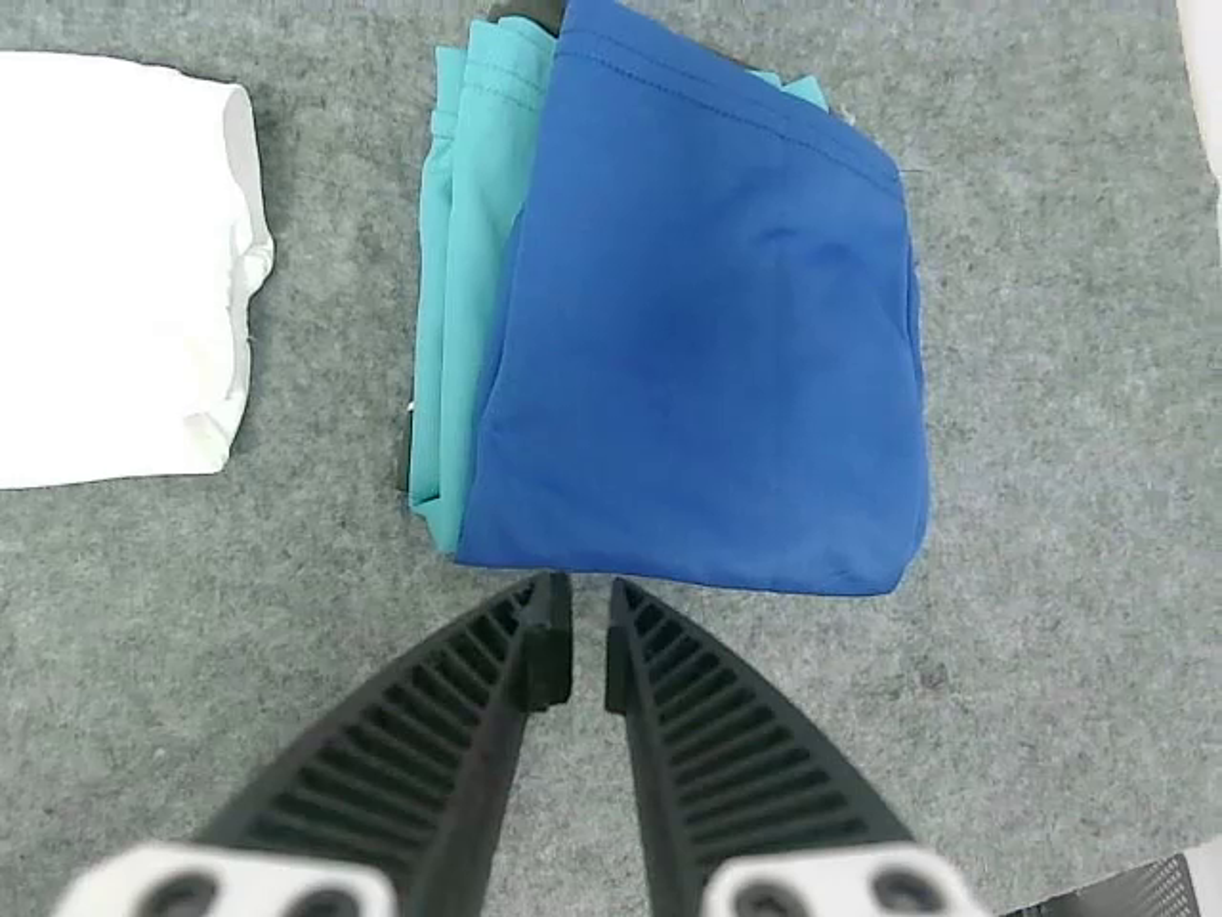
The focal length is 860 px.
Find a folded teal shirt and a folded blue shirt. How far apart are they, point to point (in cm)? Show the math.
Folded teal shirt: at (453, 289), depth ~ 26.6 cm
Folded blue shirt: at (705, 323), depth ~ 27.6 cm
Difference in the image plane ~ 7.9 cm
Depth difference = 27.6 - 26.6 = 1.0 cm
Straight-line distance = sqrt(difference in the image plane**2 + depth difference**2) = sqrt(7.9**2 + 1.0**2) = 8.0 cm
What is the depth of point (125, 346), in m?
0.272
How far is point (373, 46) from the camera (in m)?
0.301
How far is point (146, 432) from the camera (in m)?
0.272
